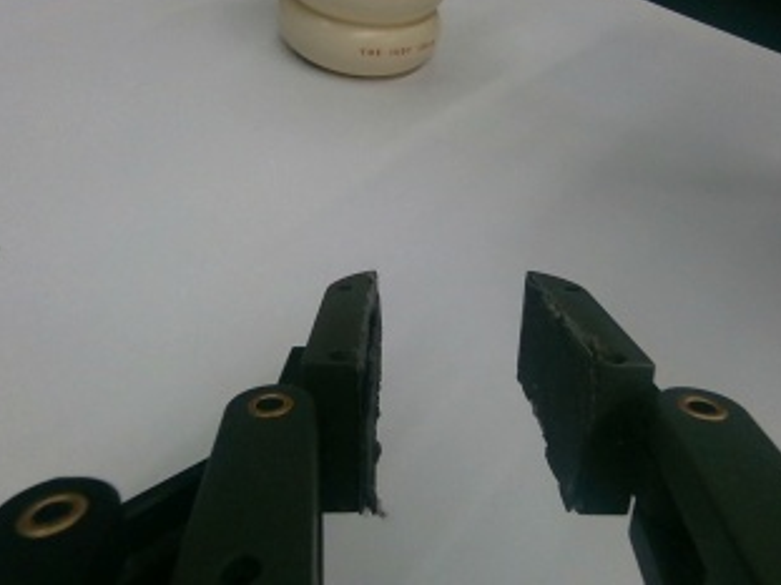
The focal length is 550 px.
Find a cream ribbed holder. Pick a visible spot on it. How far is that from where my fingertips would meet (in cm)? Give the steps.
Where the fingertips would meet: pixel (450, 320), depth: about 11.4 cm
Cream ribbed holder: pixel (362, 26), depth: about 30.6 cm
Ahead = object depth - fingertip depth = 30.6 - 11.4 = 19.2 cm
Right of the fingertips: about -3.3 cm
Down from the fingertips: about -15.2 cm
Straight-line distance = sqrt(ahead^2 + right^2 + down^2) = sqrt(19.2^2 + (-3.3)^2 + (-15.2)^2) = 24.7 cm
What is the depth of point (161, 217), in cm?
23.9
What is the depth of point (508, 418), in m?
0.204
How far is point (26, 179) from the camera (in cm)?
24.1
